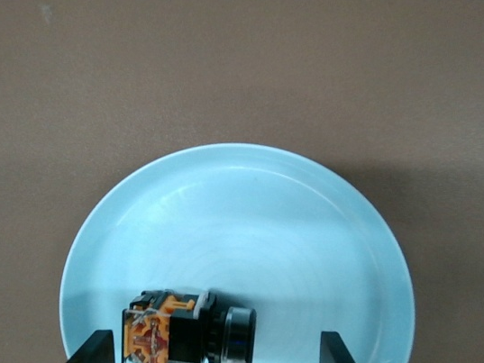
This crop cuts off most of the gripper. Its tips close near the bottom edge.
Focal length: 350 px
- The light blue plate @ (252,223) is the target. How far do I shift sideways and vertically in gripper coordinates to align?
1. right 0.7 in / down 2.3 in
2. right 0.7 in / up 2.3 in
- 2
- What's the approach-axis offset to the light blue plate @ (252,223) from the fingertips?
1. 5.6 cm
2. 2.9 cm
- 2
